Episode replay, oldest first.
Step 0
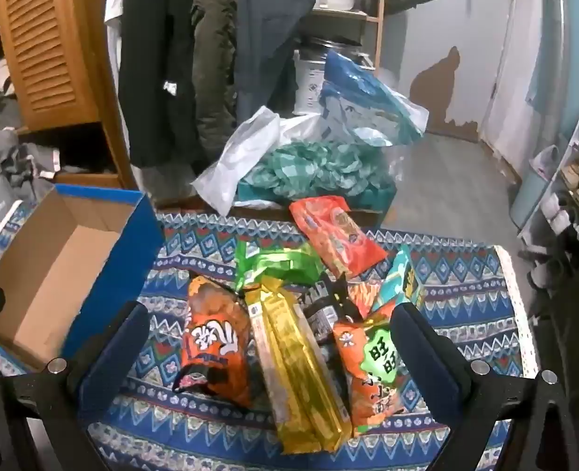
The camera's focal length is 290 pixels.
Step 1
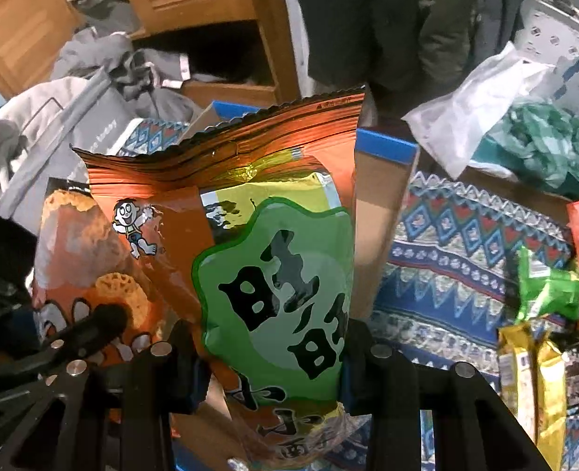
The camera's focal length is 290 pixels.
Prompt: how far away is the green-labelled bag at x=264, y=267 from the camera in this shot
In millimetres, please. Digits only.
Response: 67

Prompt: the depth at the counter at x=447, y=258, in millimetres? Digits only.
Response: 261

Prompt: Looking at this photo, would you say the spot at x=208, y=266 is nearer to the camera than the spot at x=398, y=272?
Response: yep

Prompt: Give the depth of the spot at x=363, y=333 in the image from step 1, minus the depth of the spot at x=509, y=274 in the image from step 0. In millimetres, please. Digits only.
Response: -314

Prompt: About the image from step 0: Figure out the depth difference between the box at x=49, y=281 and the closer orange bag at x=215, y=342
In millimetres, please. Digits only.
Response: 102

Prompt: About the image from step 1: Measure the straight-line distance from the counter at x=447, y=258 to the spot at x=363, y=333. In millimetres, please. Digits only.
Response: 217

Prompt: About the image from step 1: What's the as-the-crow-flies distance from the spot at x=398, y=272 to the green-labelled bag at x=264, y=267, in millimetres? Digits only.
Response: 242

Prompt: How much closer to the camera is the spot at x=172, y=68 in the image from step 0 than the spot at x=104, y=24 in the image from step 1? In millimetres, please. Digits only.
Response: 110

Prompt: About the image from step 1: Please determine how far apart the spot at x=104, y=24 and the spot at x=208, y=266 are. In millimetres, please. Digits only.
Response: 1126

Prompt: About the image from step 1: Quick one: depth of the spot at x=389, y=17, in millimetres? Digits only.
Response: 349

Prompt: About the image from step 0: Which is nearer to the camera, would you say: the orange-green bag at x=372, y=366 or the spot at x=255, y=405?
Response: orange-green bag at x=372, y=366

